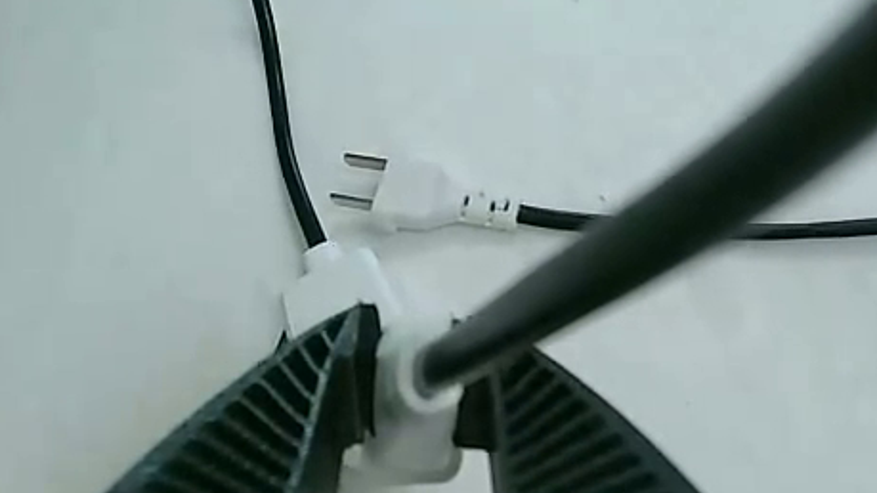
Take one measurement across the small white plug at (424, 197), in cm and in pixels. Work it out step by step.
Physical size ≈ 1.7 cm
Edges: (422, 229), (428, 163)
Size in pixels = √((428 − 422)² + (229 − 163)²) = 66 px
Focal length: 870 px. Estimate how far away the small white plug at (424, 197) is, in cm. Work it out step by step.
Distance = focal length × physical size / size in pixels = 870 × 1.7 / 66 = 22.4 cm
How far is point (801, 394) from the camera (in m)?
0.19
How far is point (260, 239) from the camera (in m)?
0.25
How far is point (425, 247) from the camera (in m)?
0.23
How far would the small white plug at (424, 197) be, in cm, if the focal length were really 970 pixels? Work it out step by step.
Distance = focal length × physical size / size in pixels = 970 × 1.7 / 66 = 25.0 cm
